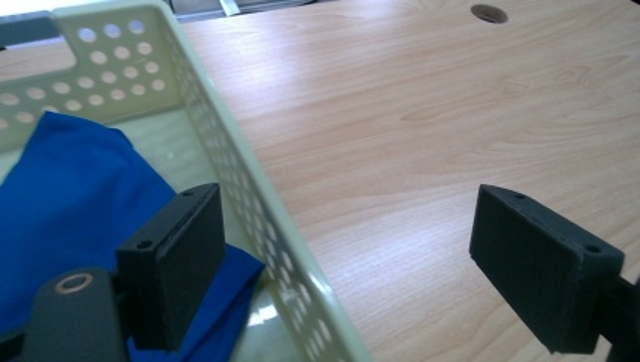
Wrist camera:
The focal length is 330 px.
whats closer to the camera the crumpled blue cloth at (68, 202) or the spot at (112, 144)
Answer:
The crumpled blue cloth at (68, 202), I think.
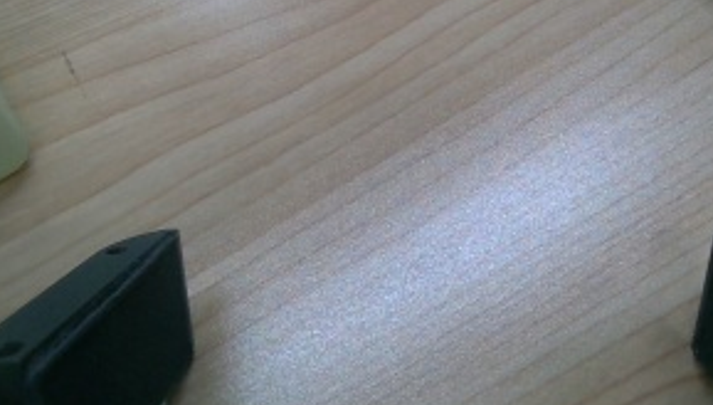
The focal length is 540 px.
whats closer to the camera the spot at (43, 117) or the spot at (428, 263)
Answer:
The spot at (428, 263), I think.
